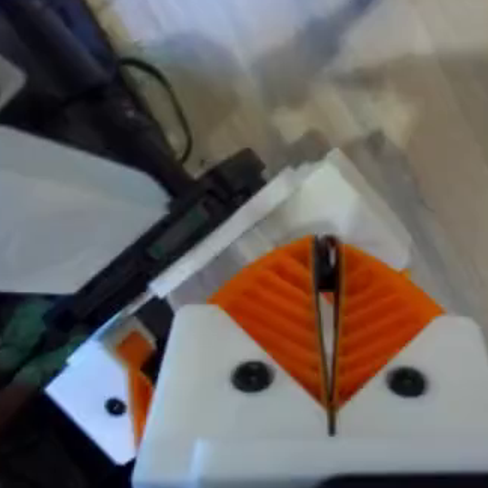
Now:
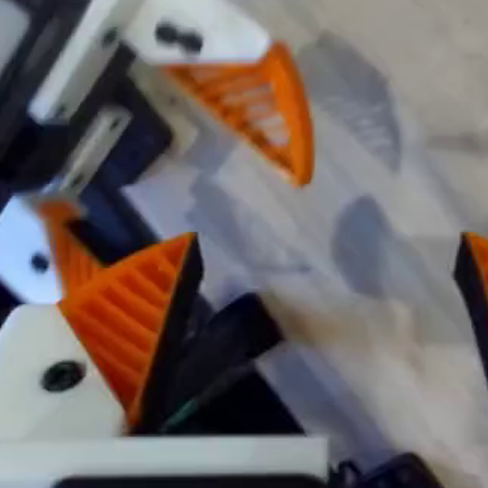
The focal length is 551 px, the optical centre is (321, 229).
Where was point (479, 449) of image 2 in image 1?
out of view
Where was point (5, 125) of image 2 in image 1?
[114, 288]
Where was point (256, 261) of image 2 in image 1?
hidden
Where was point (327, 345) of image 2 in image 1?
hidden
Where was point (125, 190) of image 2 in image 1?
hidden
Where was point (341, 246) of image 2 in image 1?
hidden
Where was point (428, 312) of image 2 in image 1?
hidden
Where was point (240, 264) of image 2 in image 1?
hidden
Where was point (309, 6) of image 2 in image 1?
[365, 101]
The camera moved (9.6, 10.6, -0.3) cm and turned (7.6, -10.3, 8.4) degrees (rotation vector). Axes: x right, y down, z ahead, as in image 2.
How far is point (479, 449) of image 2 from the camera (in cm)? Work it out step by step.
Match in image 1: out of view, so can't triangulate
Depth by eye ≈ 39.6 cm
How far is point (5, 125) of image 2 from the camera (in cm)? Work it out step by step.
Match in image 1: (114, 288)
Lens distortion: small
Corrected for the turn = (114, 288) rotated by (-7.6, 10.3, -8.4) degrees = (233, 381)
Disparity in y = 381 - 125 = 256 px
Pixels from centre = 381 - 229 = 152 px
Depth = (focal length · move down - pixels from centre · move ahead) / disparity = (551 · 10.6 - 152 · (-0.3)) / 256 = (5840.6 - (-45.6)) / 256 = 5886.2 / 256 = 23.0 cm
